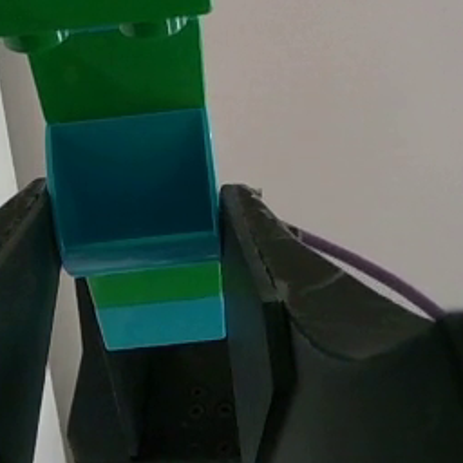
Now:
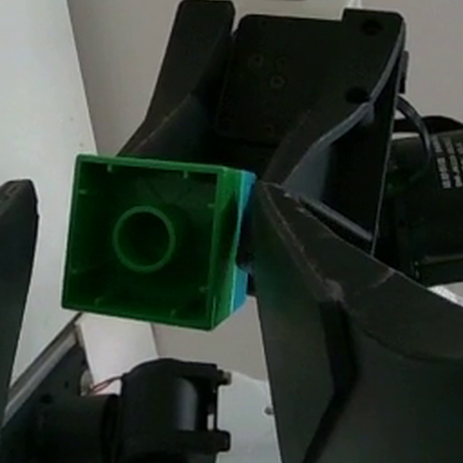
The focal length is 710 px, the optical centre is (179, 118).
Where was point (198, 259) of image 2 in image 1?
moved
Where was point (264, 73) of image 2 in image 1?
moved
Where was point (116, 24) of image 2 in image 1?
hidden
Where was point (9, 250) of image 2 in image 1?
on the gripper
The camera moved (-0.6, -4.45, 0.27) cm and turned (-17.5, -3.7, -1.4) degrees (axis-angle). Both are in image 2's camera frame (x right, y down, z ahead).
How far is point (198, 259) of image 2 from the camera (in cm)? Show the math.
Same point in image 1: it moved, so can't triangulate
Depth by eye ≈ 14.8 cm
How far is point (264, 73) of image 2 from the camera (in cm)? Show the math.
Same point in image 1: it moved, so can't triangulate
Depth by eye ≈ 25.8 cm
